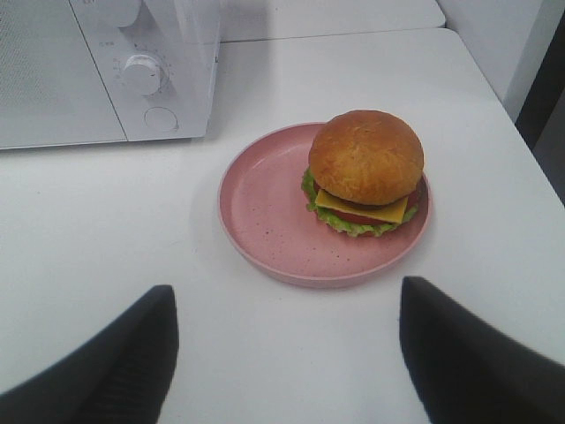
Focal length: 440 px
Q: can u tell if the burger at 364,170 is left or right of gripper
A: right
